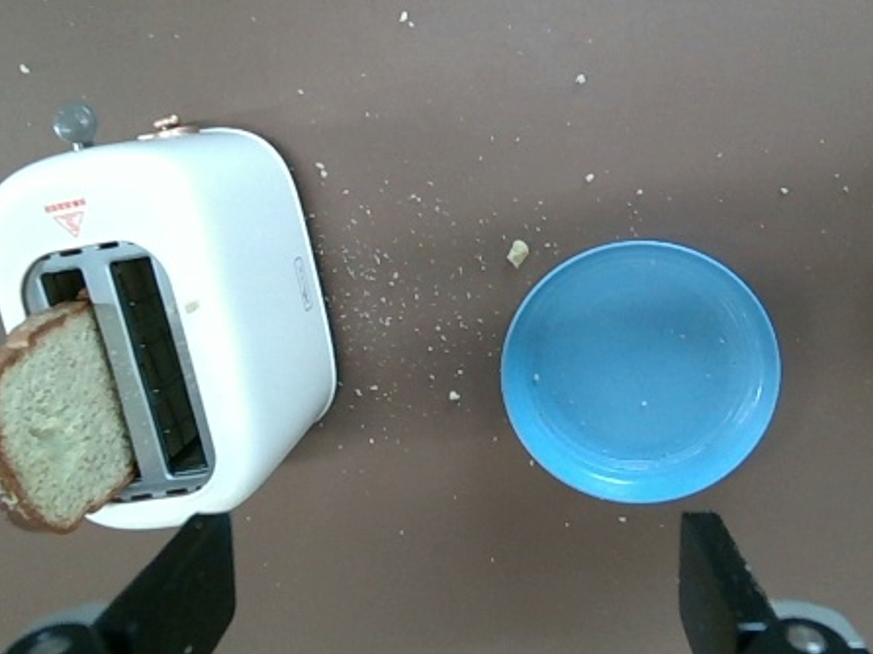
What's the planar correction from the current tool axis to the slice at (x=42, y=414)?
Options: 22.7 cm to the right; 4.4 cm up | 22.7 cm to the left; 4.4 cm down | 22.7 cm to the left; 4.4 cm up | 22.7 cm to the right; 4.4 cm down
22.7 cm to the left; 4.4 cm down

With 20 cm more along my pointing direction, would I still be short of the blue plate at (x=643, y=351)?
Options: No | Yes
Yes

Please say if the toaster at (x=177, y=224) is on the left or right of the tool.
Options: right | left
left

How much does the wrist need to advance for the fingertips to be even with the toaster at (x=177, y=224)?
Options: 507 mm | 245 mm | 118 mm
245 mm

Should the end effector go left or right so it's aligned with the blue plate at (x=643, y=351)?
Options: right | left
right

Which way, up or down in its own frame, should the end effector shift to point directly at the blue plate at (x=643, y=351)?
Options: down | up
down

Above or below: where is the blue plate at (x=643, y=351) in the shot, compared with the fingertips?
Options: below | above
above

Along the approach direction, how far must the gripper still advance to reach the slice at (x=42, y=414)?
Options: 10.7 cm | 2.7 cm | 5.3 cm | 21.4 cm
21.4 cm

